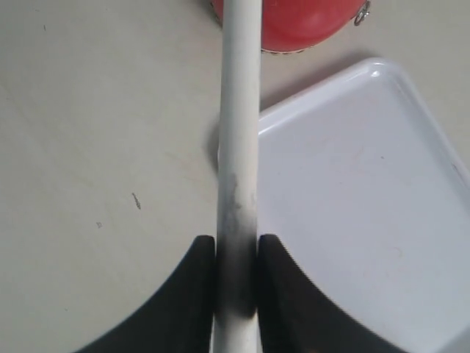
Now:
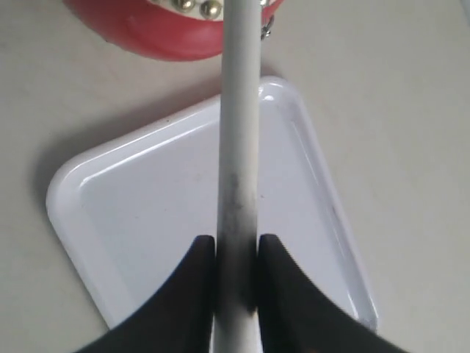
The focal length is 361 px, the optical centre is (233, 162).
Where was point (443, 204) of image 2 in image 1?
out of view
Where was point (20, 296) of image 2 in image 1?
[204, 228]
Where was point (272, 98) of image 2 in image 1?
[378, 74]
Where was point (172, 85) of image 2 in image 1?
[295, 73]
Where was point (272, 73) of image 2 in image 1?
[372, 55]
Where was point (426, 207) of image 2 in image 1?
out of view
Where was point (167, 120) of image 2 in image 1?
[295, 97]
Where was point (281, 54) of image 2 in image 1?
[380, 41]
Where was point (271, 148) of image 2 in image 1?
[384, 114]
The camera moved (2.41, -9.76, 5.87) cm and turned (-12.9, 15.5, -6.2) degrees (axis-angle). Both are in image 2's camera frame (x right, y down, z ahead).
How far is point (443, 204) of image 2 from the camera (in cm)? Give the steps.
In image 1: out of view, so can't triangulate
Depth ~ 35.8 cm
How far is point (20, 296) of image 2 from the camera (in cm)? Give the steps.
In image 1: (204, 228)
Lens distortion: small
Corrected for the turn = (204, 228) rotated by (12.9, -15.5, 6.2) degrees = (99, 138)
Shift in y = 138 - 296 = -158 px
Pixels from centre = 138 - 162 = -24 px
Depth = (focal length * move down - pixels from centre * move ahead) / shift = (361 * (-9.76) - (-24) * 5.87) / (-158) = (-3523.36 - (-140.88)) / (-158) = -3382.48 / (-158) = 21.4 cm
